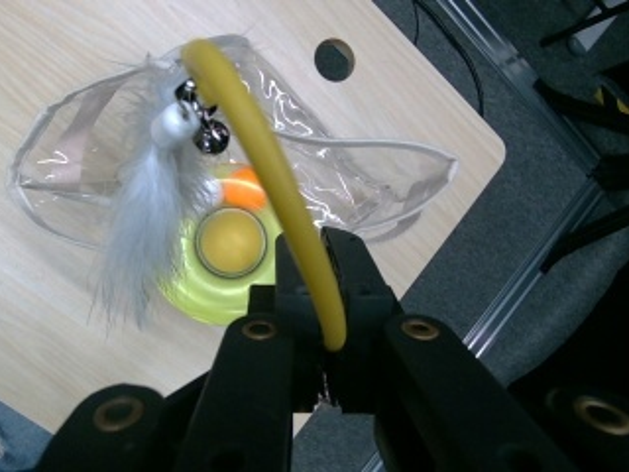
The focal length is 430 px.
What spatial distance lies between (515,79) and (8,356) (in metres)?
1.422

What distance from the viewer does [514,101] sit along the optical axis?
1337 mm

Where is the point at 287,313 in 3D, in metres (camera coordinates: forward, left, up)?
(0.081, 0.005, -0.015)

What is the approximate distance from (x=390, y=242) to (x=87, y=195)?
34.1 cm

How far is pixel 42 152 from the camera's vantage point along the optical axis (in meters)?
0.342

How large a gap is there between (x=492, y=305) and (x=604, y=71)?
795 mm

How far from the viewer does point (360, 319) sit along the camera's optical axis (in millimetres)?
80

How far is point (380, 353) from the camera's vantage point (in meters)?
0.078

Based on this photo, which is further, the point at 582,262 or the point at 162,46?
the point at 582,262

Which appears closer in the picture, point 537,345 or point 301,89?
point 301,89

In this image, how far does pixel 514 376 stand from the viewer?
1.392 metres

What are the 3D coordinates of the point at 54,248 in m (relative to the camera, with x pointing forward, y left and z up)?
(0.418, 0.269, -0.013)

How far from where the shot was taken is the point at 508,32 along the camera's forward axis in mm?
1311

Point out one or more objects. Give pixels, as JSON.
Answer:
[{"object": "orange ball", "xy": [244, 191]}, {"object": "yellow wand", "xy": [276, 187]}, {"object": "white feather", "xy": [142, 236]}]

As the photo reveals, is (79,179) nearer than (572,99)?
Yes

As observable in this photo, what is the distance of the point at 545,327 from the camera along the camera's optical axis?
55.66 inches

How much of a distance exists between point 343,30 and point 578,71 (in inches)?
48.16

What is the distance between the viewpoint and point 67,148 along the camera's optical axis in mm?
358
